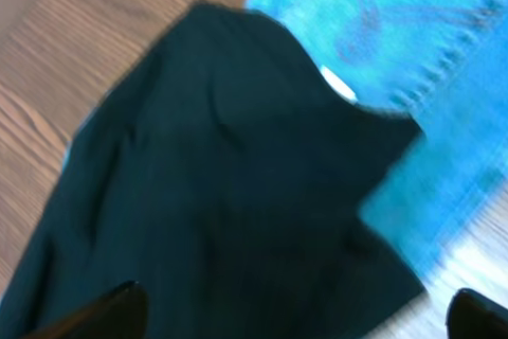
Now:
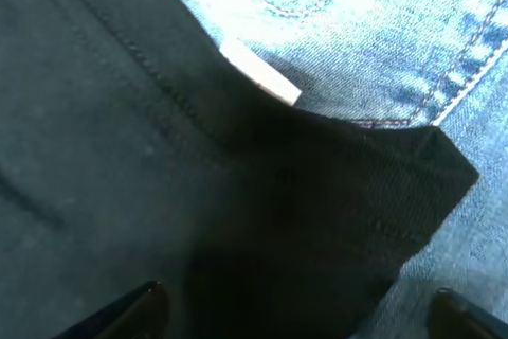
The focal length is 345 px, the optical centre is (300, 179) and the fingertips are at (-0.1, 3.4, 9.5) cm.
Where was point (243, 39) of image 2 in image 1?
[331, 69]
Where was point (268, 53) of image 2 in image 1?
[341, 77]
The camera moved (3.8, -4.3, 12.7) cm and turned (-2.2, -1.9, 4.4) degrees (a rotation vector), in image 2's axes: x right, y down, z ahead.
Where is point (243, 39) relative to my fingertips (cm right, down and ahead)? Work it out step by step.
In image 1: (331, 69)
Lens distortion: small
Without the rotation = (331, 69) rotated by (2.2, 1.9, -4.4) degrees = (334, 51)
Parallax in x = 334 - 243 = 91 px
Pixels from centre = 334 - 300 = 34 px
Depth = (focal length * move right - pixels from centre * move ahead) / parallax = (345 * 3.8 - 34 * 12.7) / 91 = (1311 - 431.8) / 91 = 879.2 / 91 = 9.7 cm
Right of the camera = (x - centre x) * depth / focal length = (243 - 300) * 9.7 / 345 = -1.6 cm
Down from the camera = (y - centre y) * depth / focal length = (39 - 179) * 9.7 / 345 = -3.9 cm
From the fingertips = (right, down, depth) - fingertips = (-1.6, -3.9, 9.7) - (-0.1, 3.4, 9.5) = (-1.5, -7.3, 0.2) cm
Is that point where the fingertips would close? no
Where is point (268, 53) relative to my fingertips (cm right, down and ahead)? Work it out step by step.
In image 1: (341, 77)
Lens distortion: small
Without the rotation = (341, 77) rotated by (2.2, 1.9, -4.4) degrees = (345, 59)
Parallax in x = 345 - 268 = 77 px
Pixels from centre = 345 - 300 = 45 px
Depth = (focal length * move right - pixels from centre * move ahead) / parallax = (345 * 3.8 - 45 * 12.7) / 77 = (1311 - 571.5) / 77 = 739.5 / 77 = 9.6 cm
Right of the camera = (x - centre x) * depth / focal length = (268 - 300) * 9.6 / 345 = -0.9 cm
Down from the camera = (y - centre y) * depth / focal length = (53 - 179) * 9.6 / 345 = -3.5 cm
From the fingertips = (right, down, depth) - fingertips = (-0.9, -3.5, 9.6) - (-0.1, 3.4, 9.5) = (-0.8, -6.9, 0.1) cm
Is that point where the fingertips would close? no
